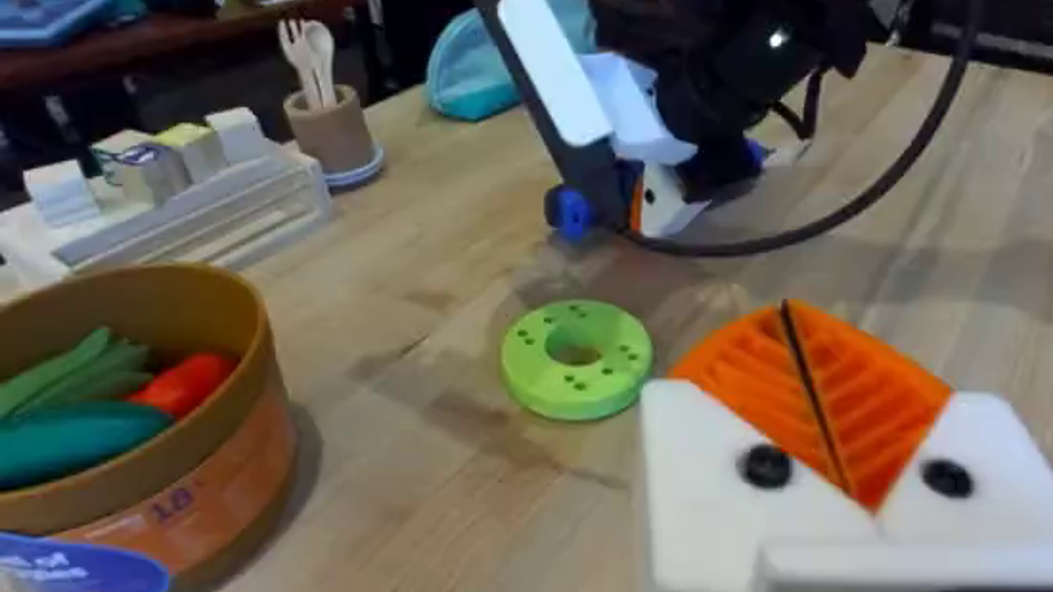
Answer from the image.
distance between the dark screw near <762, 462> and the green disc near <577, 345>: 0.316 m
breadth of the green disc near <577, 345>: 0.084 m
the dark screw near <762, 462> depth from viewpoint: 0.114 m
